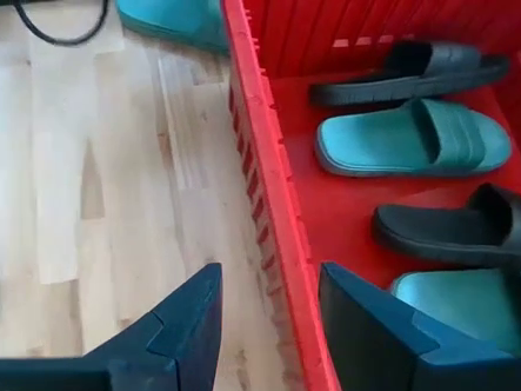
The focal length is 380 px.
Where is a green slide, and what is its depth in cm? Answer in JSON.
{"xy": [433, 139], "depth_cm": 48.5}
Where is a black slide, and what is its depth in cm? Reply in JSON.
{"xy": [433, 68], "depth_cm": 46.1}
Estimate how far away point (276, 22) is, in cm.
45.2
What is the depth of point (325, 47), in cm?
50.8
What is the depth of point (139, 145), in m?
0.524
